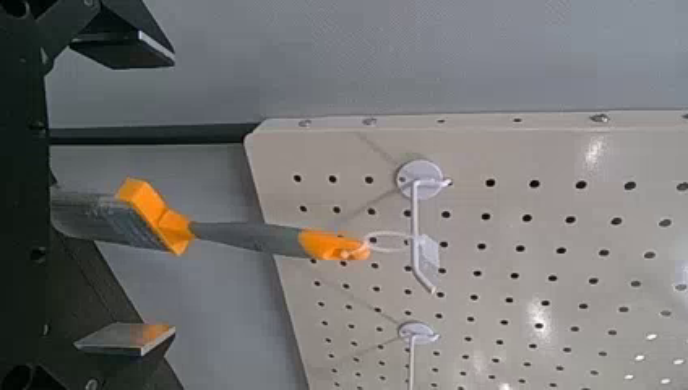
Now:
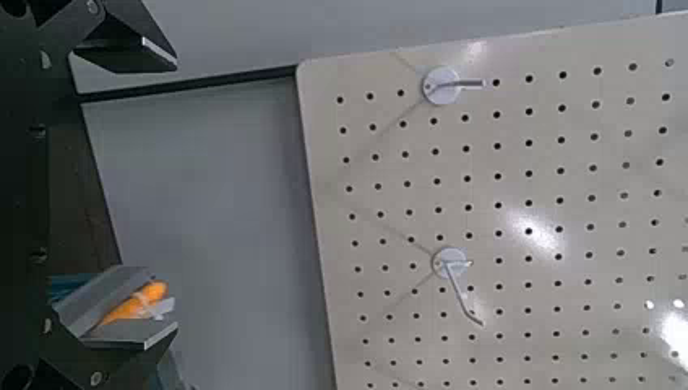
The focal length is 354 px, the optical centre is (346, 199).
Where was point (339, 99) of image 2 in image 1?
[297, 178]
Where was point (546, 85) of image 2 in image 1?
[555, 193]
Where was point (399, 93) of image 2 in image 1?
[368, 180]
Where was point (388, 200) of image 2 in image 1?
[354, 276]
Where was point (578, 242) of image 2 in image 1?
[558, 339]
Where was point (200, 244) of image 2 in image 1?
[178, 269]
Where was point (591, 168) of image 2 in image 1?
[591, 280]
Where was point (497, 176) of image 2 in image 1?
[476, 273]
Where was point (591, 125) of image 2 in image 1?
[603, 241]
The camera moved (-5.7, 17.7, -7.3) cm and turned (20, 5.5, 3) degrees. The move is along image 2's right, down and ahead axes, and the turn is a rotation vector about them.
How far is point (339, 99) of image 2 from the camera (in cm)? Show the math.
Match in image 1: (297, 178)
Lens distortion: small
Corrected for the turn = (297, 178) rotated by (-20, -5.5, -3) degrees = (261, 309)
Parallax in y = 309 − 99 = 210 px
Pixels from centre = 309 − 199 = 110 px
Depth = (focal length × move down − pixels from centre × move ahead) ÷ parallax = (354 × 17.7 − 110 × (-7.3)) ÷ 210 = (6265.8 − (-803)) ÷ 210 = 7068.8 ÷ 210 = 33.7 cm
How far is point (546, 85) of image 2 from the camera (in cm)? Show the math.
Match in image 1: (555, 193)
Lens distortion: small
Corrected for the turn = (555, 193) rotated by (-20, -5.5, -3) degrees = (523, 308)
Parallax in y = 308 − 85 = 223 px
Pixels from centre = 308 − 199 = 109 px
Depth = (focal length × move down − pixels from centre × move ahead) ÷ parallax = (354 × 17.7 − 109 × (-7.3)) ÷ 223 = (6265.8 − (-795.7)) ÷ 223 = 7061.5 ÷ 223 = 31.7 cm
